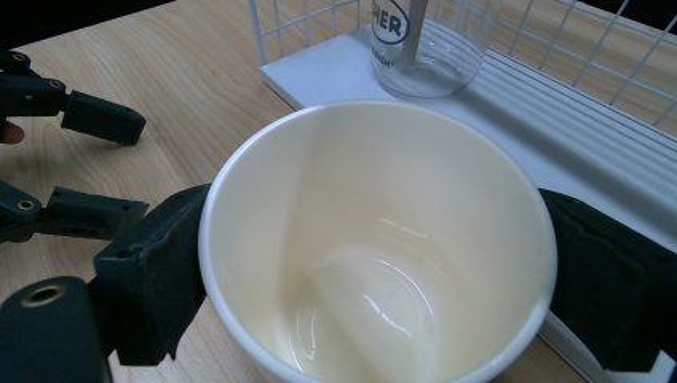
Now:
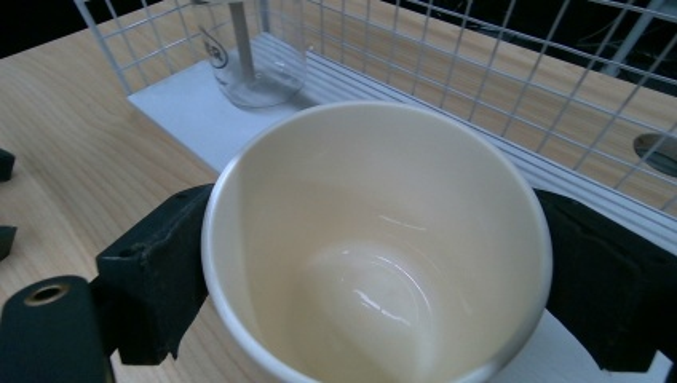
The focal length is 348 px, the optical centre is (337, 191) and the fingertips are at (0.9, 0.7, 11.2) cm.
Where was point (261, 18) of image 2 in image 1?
out of view
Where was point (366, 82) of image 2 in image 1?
[540, 79]
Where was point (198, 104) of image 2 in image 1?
[342, 84]
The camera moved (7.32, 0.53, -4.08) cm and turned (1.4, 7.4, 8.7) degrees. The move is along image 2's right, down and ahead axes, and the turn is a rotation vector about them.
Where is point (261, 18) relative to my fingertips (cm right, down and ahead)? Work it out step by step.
Match in image 1: out of view, so can't triangulate
Depth ≈ 21.0 cm
Right of the camera = (x − centre x) × depth ÷ focal length = (261 − 337) × 21.0 ÷ 348 = -4.6 cm
Down from the camera = (y − centre y) × depth ÷ focal length = (18 − 191) × 21.0 ÷ 348 = -10.4 cm
Offset = (right, down, depth) − fingertips = (-4.6, -10.4, 21.0) − (0.9, 0.7, 11.2) = (-5.5, -11.1, 9.8) cm
Between the fingers? no
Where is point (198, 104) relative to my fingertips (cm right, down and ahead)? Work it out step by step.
Match in image 1: (342, 84)
Lens distortion: small
Corrected for the turn = (342, 84) rotated by (-1.4, -7.4, -8.7) degrees = (281, 96)
Shift in x = 281 − 198 = 83 px
Pixels from centre = 281 − 337 = -56 px
Depth = (focal length × move right − pixels from centre × move ahead) ÷ shift = (348 × 7.32 − (-56) × (-4.08)) ÷ 83 = (2547.36 − 228.48) ÷ 83 = 2318.88 ÷ 83 = 27.9 cm
Right of the camera = (x − centre x) × depth ÷ focal length = (198 − 337) × 27.9 ÷ 348 = -11.1 cm
Down from the camera = (y − centre y) × depth ÷ focal length = (104 − 191) × 27.9 ÷ 348 = -7.0 cm
Offset = (right, down, depth) − fingertips = (-11.1, -7.0, 27.9) − (0.9, 0.7, 11.2) = (-12.0, -7.7, 16.7) cm
Between the fingers? no
